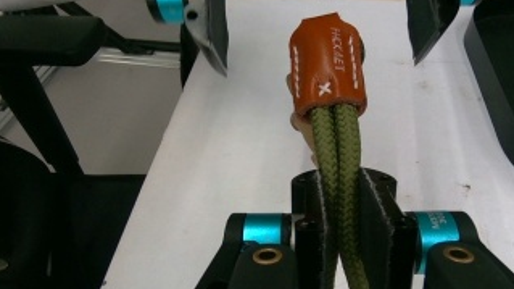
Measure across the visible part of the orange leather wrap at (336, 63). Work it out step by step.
Real size: about 1.9 cm
Edge pixels: (291, 65), (361, 63)
Apparent size = sqrt((361 - 291)^2 + (65 - 63)^2) = 70 px
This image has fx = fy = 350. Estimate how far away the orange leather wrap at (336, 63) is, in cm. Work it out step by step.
Depth = focal length * real size / apparent size = 350 * 1.9 / 70 = 9.5 cm
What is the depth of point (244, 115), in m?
0.326
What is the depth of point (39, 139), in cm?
54.5
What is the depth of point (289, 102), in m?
0.337
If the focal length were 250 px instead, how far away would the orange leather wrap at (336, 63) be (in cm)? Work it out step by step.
Depth = focal length * real size / apparent size = 250 * 1.9 / 70 = 6.8 cm
